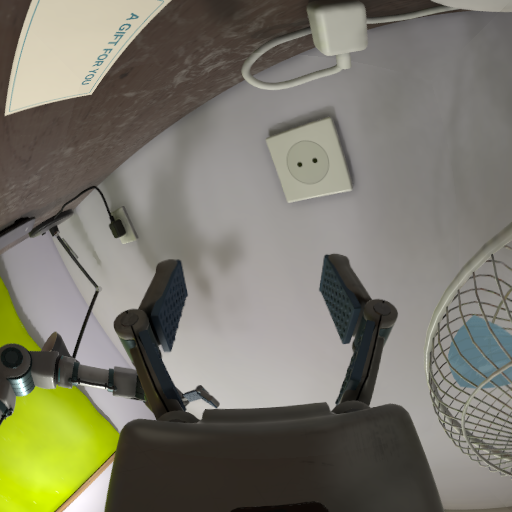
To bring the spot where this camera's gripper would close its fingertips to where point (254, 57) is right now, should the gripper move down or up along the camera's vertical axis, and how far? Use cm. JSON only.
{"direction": "up", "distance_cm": 15.6}

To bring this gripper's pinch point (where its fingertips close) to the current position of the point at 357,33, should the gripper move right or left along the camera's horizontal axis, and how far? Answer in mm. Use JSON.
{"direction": "right", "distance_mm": 67}

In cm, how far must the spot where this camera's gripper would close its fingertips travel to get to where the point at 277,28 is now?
19.1

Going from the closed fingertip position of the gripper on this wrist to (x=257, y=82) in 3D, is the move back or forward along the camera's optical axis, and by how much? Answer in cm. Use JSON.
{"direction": "forward", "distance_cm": 2.3}

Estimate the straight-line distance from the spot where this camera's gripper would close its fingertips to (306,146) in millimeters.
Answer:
192

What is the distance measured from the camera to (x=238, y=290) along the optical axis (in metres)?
0.453

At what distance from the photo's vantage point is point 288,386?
1.761 ft

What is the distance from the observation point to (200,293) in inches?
20.54

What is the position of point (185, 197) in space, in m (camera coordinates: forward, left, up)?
(0.409, 0.116, 0.097)

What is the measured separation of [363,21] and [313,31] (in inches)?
1.38

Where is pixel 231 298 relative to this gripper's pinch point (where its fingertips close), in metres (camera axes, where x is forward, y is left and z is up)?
(0.340, 0.045, -0.065)

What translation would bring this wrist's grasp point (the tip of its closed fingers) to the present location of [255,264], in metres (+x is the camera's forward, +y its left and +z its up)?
(0.266, 0.000, 0.001)

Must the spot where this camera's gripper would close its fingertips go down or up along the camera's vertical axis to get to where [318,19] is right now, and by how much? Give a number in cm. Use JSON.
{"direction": "up", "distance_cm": 15.9}

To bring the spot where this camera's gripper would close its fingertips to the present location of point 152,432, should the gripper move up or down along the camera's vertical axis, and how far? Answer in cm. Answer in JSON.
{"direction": "down", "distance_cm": 2.4}

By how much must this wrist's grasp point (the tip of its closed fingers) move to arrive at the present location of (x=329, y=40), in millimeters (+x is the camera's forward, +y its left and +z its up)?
(-15, -48, 153)

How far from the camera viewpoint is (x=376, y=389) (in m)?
0.401

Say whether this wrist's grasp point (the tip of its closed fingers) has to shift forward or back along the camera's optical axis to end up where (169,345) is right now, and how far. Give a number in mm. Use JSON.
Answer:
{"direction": "back", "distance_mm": 28}

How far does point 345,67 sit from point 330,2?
5.3 cm

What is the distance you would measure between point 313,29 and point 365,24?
35mm

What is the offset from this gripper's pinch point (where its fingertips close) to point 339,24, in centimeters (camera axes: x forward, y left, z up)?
(-2.6, -5.3, 15.9)
